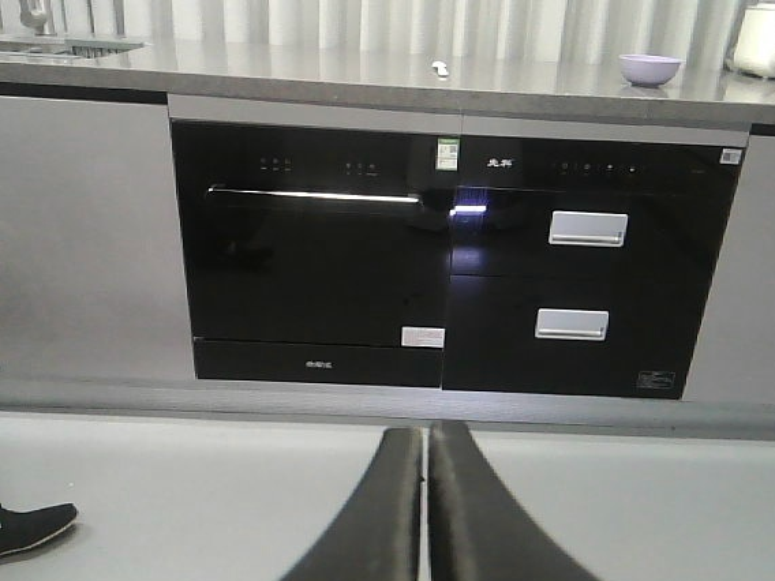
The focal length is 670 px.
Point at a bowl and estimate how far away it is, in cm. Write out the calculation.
Pixel: (643, 68)
Opposite edges: (621, 70), (677, 70)
Size in pixels = 677 - 621 = 56 px
Physical size ≈ 11.5 cm
Depth = focal length × physical size / size in pixels = 670 × 11.5 / 56 = 137.6 cm
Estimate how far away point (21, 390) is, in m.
1.645
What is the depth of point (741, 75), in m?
1.821
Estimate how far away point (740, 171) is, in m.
1.424
